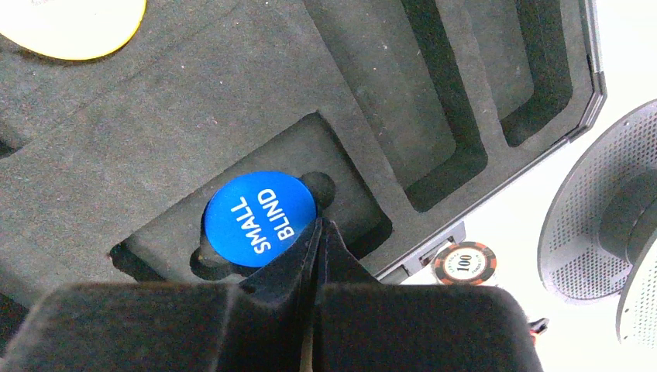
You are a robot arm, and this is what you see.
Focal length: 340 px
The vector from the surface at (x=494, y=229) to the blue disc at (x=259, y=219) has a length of 187 millimetres.
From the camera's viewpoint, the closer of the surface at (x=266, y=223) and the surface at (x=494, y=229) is the surface at (x=266, y=223).
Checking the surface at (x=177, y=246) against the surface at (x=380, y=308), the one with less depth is the surface at (x=380, y=308).
